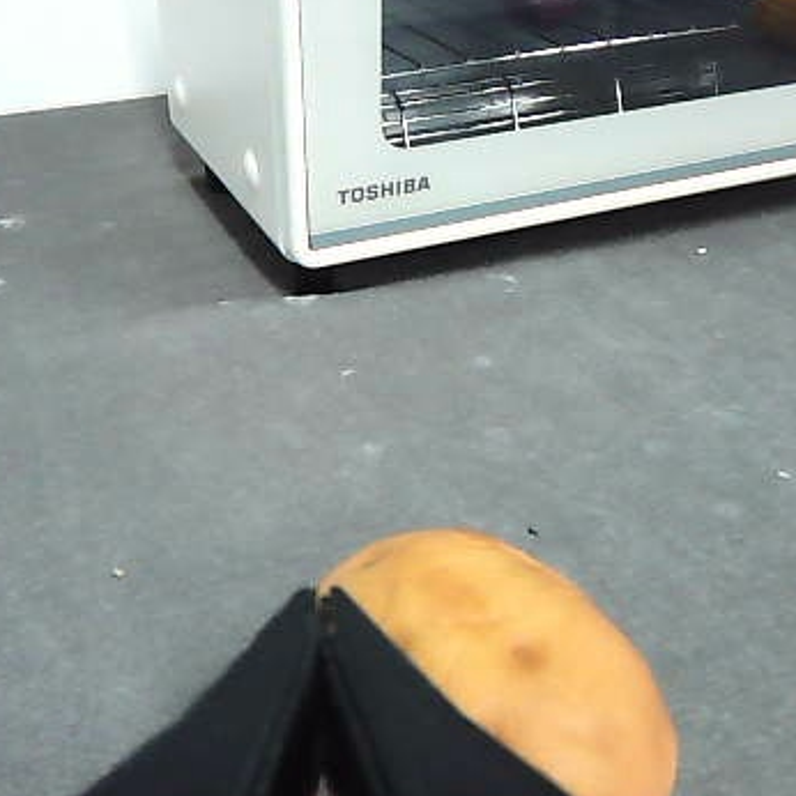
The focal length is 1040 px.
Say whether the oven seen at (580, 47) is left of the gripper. no
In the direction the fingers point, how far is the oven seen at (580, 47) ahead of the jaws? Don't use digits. fourteen inches
